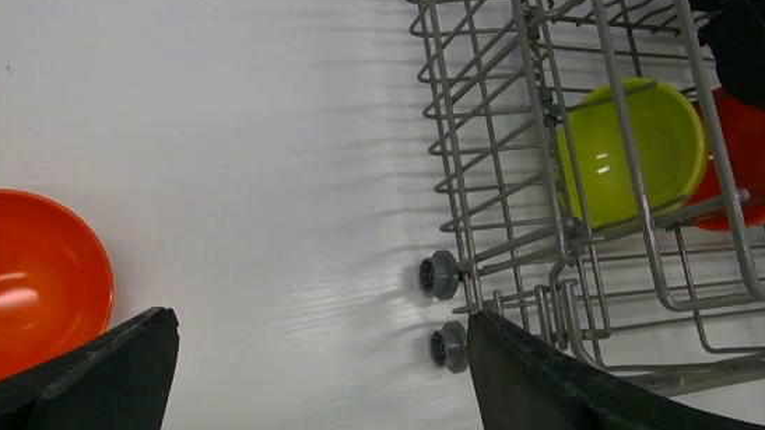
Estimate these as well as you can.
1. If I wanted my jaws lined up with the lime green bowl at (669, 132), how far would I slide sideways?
0.231 metres right.
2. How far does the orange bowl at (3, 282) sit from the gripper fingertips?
0.249 metres.
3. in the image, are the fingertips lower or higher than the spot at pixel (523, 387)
Higher.
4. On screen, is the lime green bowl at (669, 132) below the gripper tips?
No.
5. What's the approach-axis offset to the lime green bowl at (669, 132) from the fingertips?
0.222 metres.
